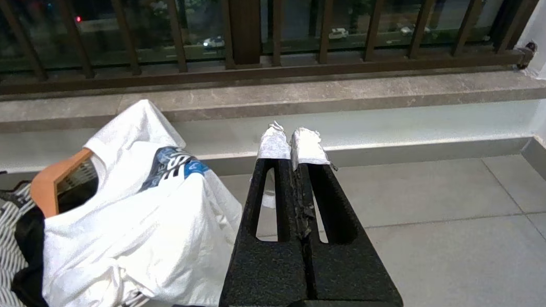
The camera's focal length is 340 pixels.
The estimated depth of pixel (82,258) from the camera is 49.7 cm.
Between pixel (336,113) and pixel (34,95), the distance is 83.0 cm.
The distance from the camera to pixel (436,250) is 86.3 cm.
